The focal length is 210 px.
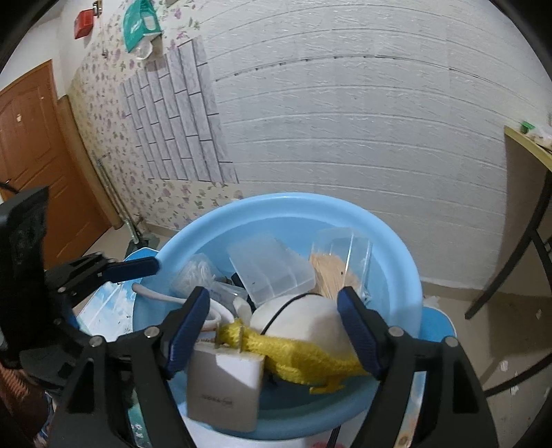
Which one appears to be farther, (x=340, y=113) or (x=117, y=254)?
(x=117, y=254)

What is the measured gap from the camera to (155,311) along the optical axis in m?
0.166

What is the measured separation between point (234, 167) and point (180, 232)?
0.573m

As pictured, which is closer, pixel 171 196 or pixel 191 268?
pixel 191 268

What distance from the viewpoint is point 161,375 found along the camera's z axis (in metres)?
0.051

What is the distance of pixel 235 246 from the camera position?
0.842ft

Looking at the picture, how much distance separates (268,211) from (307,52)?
461 mm

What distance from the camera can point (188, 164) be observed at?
0.842m

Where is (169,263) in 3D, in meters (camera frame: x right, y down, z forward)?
(-0.115, 0.034, 0.212)

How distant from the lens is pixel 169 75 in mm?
563

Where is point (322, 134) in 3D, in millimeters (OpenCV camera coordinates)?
(137, -275, 538)

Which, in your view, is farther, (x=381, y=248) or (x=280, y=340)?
(x=381, y=248)

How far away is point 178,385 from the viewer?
0.110m

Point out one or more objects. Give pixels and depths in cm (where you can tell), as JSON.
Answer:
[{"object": "yellow mesh bag", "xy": [297, 352]}, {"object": "white carton", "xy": [224, 389], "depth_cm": 8.0}]

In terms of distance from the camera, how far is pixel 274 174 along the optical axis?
701 mm

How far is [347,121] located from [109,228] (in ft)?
7.483

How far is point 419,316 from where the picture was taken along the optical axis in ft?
0.365

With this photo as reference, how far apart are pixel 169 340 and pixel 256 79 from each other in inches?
25.40
